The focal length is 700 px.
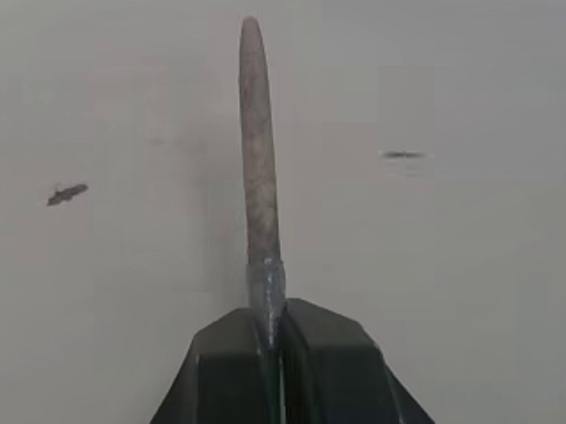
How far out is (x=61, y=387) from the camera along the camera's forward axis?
10.0cm

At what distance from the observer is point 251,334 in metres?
0.084

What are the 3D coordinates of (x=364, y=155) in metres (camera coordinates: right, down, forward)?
(0.015, -0.010, 0.133)

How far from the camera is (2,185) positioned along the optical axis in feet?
0.403

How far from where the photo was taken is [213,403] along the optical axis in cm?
6.8

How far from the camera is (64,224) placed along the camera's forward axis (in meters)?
0.119

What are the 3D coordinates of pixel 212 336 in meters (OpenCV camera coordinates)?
(-0.009, 0.015, 0.083)

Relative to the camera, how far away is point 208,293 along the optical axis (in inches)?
4.39

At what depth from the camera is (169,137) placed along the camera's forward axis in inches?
5.21

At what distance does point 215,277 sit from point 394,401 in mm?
49

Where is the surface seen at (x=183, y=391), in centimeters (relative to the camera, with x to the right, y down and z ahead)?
(-1.1, 1.9, 7.3)

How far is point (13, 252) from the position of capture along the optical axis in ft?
0.374

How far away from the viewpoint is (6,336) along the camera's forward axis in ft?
0.342
